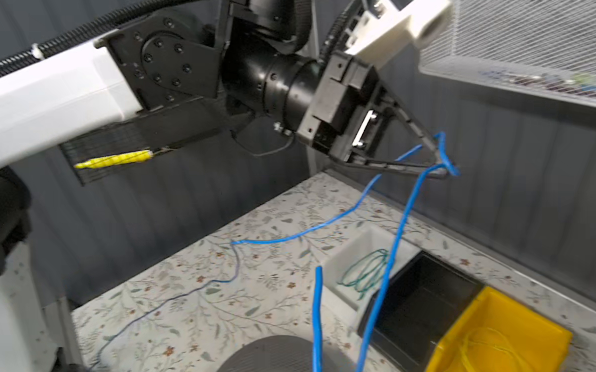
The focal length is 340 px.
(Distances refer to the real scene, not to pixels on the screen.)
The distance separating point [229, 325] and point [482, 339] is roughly 44cm.
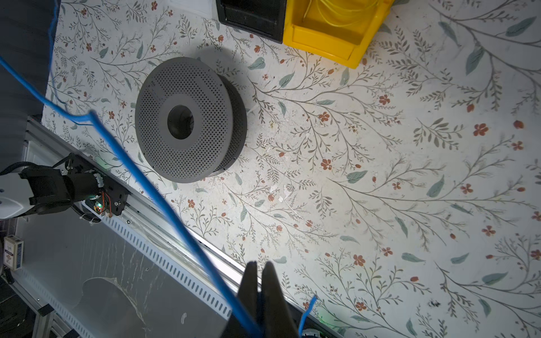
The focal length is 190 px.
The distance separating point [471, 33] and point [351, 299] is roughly 42cm.
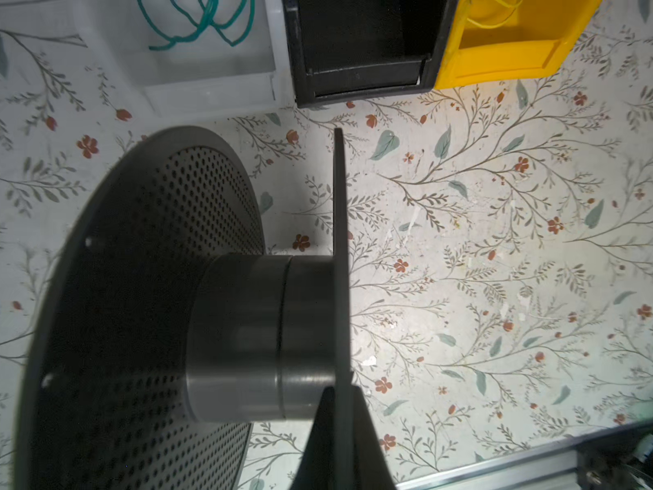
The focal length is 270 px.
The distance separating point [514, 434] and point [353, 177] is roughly 34cm.
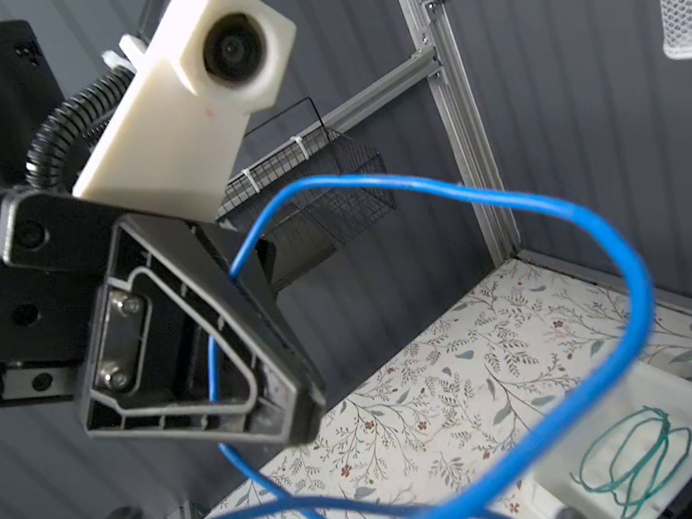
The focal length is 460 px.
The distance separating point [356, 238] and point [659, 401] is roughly 48cm.
